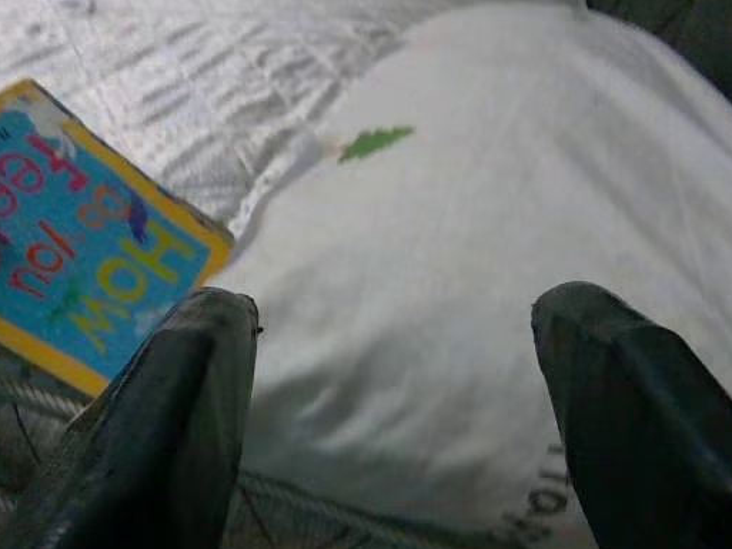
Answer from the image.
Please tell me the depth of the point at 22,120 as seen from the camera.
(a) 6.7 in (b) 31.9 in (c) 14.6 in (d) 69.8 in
(c) 14.6 in
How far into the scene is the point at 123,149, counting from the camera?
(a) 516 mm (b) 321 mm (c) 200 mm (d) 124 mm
(a) 516 mm
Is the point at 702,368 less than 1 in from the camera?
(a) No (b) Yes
(a) No
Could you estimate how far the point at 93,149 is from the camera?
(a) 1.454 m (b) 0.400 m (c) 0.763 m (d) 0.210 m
(b) 0.400 m
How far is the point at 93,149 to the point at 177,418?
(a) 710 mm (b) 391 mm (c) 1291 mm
(b) 391 mm
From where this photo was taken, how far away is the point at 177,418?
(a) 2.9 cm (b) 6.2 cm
(b) 6.2 cm
